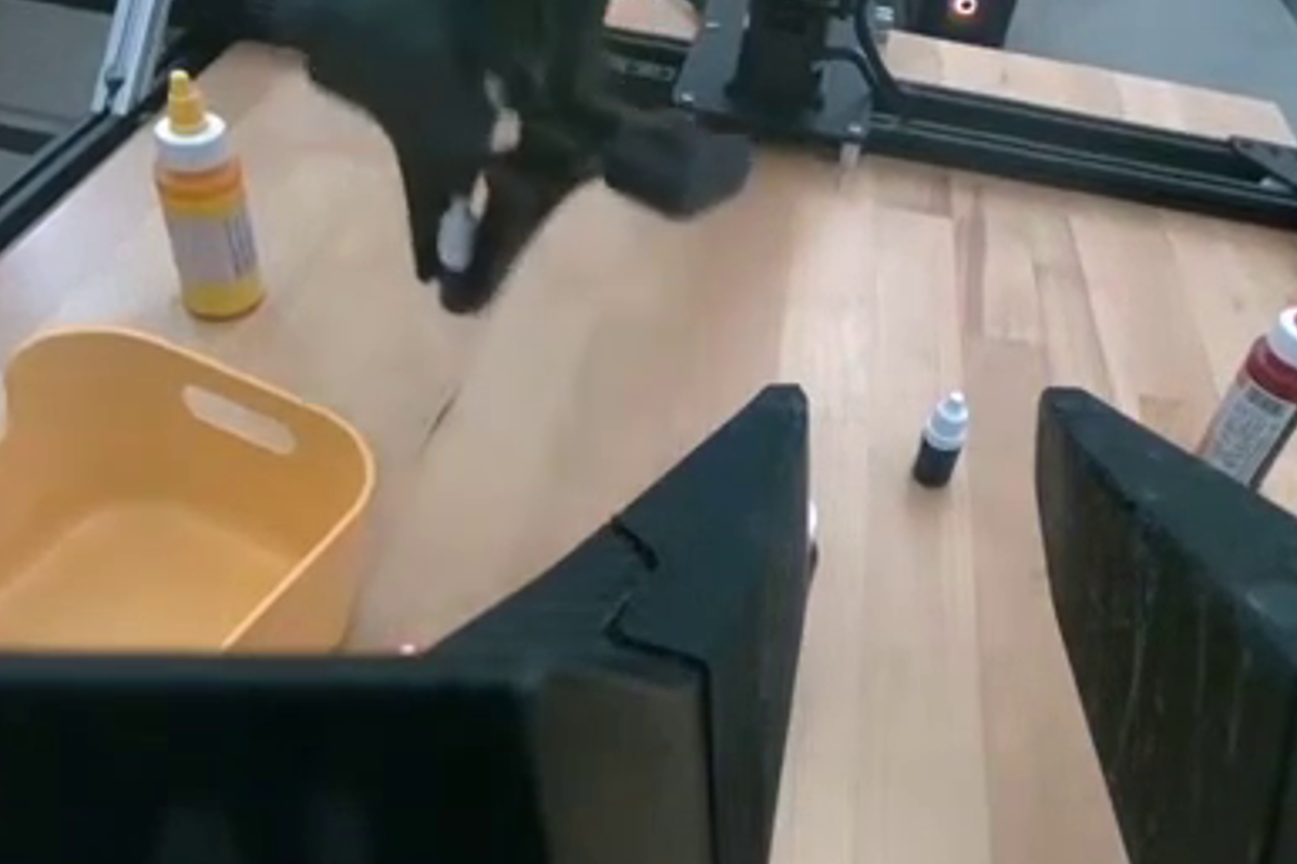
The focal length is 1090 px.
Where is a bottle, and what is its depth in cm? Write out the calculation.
Pixel: (196, 163)
Edge pixels: (174, 71), (231, 317)
Size in pixels = √((231 - 174)² + (317 - 71)²) = 253 px
Real size ≈ 11.5 cm
Depth = focal length · real size / size in pixels = 1090 · 11.5 / 253 = 49.5 cm
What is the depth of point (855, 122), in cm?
69.9
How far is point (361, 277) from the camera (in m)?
0.544
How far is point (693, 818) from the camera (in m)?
0.061
